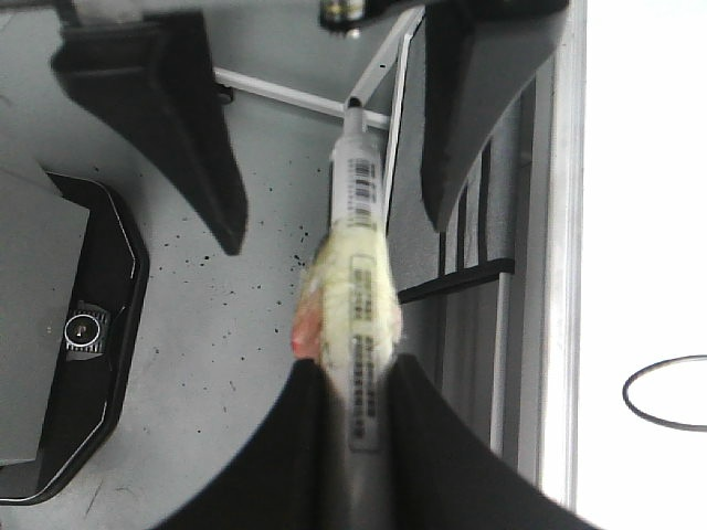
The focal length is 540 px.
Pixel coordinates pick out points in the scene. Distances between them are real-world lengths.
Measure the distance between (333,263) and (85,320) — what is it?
32.15 inches

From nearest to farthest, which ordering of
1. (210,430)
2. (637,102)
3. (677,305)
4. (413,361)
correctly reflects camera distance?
(413,361) → (677,305) → (637,102) → (210,430)

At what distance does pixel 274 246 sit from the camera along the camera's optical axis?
3.683 ft

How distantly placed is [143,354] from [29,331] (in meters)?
0.298

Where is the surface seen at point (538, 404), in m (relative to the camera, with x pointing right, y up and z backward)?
(0.104, -0.087, -0.312)

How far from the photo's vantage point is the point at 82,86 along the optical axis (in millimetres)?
109

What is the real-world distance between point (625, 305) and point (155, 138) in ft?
0.874

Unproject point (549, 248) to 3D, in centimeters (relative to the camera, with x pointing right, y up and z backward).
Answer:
(11.7, 0.3, -33.1)

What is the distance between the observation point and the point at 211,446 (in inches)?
39.74

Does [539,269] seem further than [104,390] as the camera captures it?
No

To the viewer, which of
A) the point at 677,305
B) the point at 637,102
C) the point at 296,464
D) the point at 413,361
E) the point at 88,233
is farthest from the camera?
the point at 88,233

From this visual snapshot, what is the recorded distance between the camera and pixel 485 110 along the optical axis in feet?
0.414

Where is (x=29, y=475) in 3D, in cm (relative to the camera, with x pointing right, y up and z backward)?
(-48.4, -32.7, -80.2)

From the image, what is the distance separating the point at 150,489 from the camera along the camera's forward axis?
37.90 inches

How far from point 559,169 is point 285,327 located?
32.59 inches

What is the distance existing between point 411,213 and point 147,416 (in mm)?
654

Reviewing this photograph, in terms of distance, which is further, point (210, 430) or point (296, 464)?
point (210, 430)

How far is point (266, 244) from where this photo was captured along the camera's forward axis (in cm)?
111.8

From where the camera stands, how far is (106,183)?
104.9 cm

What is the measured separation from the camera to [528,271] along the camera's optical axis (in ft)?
1.234

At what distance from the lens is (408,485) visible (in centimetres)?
8.8

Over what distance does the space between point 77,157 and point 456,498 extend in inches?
44.92

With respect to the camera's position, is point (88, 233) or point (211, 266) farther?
point (211, 266)
